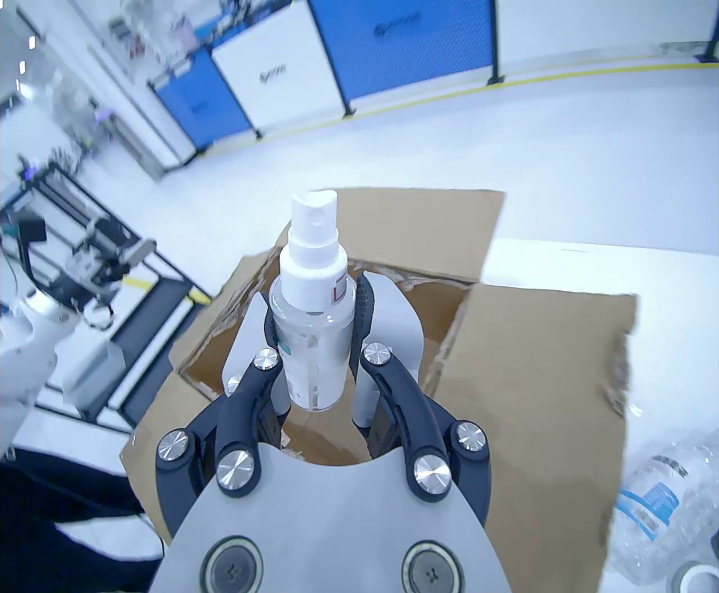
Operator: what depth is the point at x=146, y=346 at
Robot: 116 centimetres
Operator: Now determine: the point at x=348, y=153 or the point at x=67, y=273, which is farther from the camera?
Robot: the point at x=348, y=153
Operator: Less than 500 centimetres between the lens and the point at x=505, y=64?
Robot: yes
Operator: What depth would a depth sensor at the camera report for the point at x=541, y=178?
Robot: 145 centimetres
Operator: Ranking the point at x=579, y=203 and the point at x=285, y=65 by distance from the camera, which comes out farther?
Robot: the point at x=285, y=65
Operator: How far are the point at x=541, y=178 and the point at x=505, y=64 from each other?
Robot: 145 centimetres
